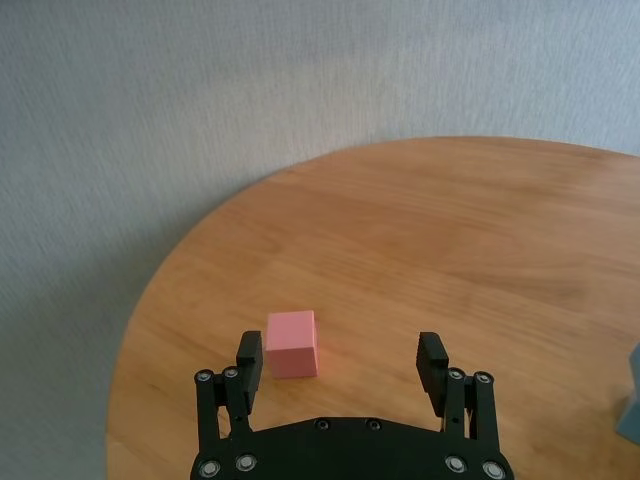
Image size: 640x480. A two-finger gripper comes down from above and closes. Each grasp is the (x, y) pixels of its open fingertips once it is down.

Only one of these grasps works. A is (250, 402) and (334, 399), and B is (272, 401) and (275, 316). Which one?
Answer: B

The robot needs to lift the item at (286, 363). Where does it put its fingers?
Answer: [[256, 355], [332, 350]]

